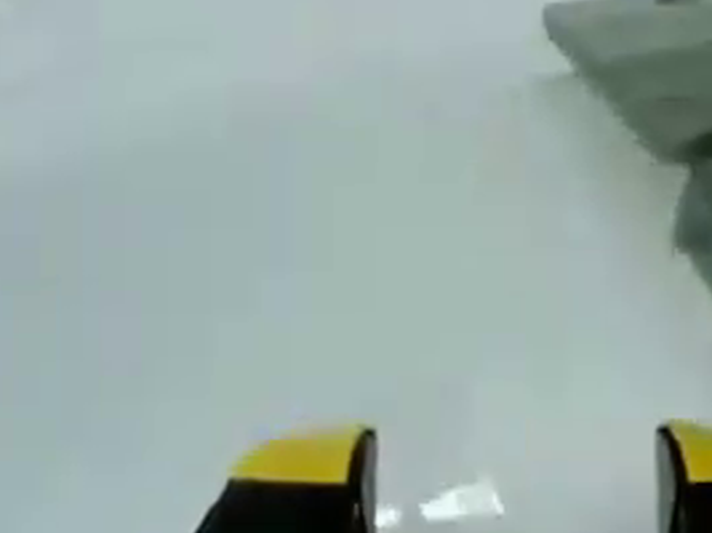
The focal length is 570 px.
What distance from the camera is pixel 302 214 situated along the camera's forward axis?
24.3 centimetres

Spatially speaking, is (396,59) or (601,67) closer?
(601,67)

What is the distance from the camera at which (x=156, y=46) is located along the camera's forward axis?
1.262ft

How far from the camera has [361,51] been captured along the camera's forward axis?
1.048ft

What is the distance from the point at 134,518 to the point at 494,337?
142 mm

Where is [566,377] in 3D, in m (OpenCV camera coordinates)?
(0.066, 0.037, 0.172)

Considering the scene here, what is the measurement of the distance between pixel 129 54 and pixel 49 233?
17.9 cm

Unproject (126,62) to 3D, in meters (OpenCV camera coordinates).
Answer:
(-0.178, -0.140, 0.380)

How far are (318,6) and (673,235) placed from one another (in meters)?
0.290

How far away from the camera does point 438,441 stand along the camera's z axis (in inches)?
6.69

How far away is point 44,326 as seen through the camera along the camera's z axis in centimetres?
23.4

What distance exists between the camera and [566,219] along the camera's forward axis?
0.211 meters

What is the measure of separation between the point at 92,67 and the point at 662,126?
394 mm

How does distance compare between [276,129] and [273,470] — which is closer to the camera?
[273,470]

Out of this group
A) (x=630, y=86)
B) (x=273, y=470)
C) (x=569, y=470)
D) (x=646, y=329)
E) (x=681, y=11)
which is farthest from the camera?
(x=681, y=11)

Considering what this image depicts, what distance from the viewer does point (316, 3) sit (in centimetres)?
37.6

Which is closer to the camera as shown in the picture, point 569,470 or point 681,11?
point 569,470

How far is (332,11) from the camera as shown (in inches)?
14.23

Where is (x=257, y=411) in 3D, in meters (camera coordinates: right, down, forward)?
(-0.035, 0.050, 0.189)

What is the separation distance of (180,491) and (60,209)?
18.1 centimetres

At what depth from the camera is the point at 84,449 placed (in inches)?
7.57

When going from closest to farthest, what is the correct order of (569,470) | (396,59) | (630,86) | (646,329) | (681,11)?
1. (569,470)
2. (646,329)
3. (630,86)
4. (681,11)
5. (396,59)

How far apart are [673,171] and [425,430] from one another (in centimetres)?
15.3
